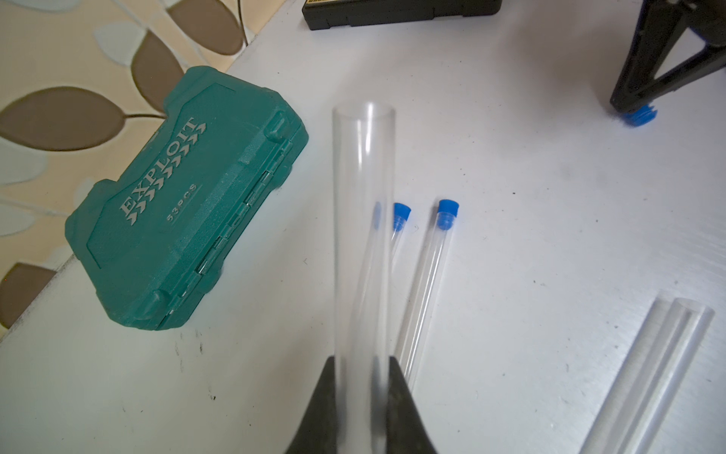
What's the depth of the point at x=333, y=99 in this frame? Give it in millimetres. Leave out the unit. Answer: 295
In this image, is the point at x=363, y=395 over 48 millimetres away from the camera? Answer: yes
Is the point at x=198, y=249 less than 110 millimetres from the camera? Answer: no
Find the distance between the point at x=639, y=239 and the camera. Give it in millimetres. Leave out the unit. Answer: 168
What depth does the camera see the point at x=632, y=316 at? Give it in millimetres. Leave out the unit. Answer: 157
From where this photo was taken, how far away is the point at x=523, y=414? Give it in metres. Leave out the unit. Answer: 0.157
